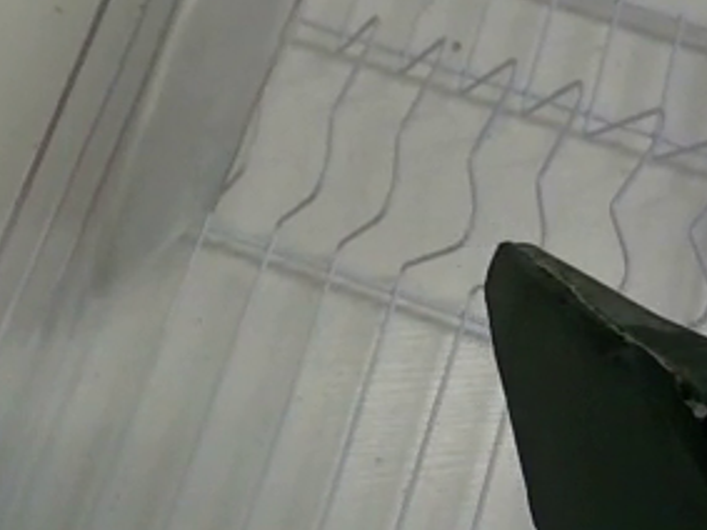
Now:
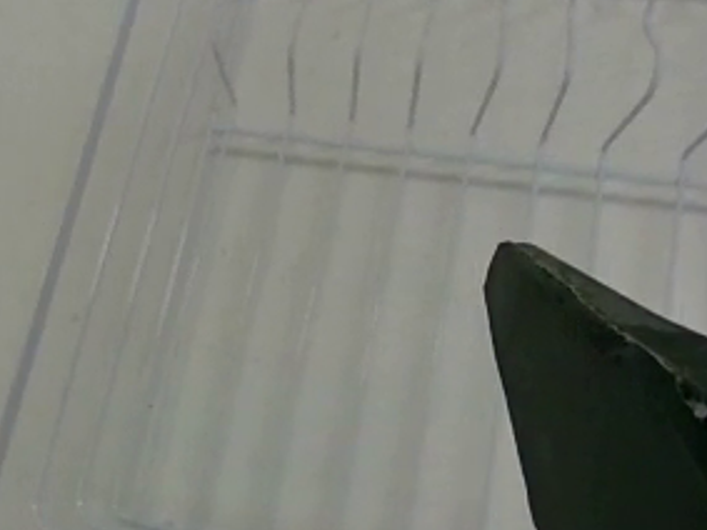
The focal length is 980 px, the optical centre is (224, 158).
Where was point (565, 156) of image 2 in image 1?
hidden
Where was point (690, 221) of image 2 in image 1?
hidden
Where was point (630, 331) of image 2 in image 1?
on the gripper
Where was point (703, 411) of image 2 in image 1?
on the gripper
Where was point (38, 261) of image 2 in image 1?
out of view
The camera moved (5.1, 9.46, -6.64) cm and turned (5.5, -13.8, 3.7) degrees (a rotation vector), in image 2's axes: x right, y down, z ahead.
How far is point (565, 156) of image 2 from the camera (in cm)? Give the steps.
Match in image 1: hidden, so can't triangulate
Depth ≈ 46.3 cm
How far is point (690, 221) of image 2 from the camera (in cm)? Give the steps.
Match in image 1: hidden, so can't triangulate
Depth ≈ 43.6 cm
